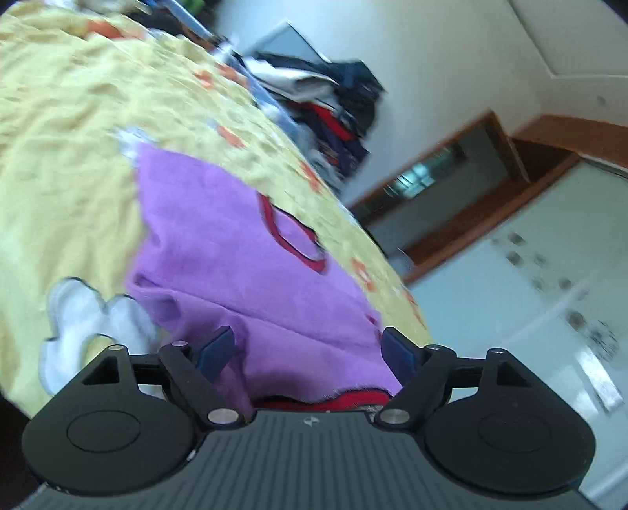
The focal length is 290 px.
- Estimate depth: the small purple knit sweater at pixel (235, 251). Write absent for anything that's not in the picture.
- 11.7 inches
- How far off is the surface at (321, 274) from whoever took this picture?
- 18.4 inches
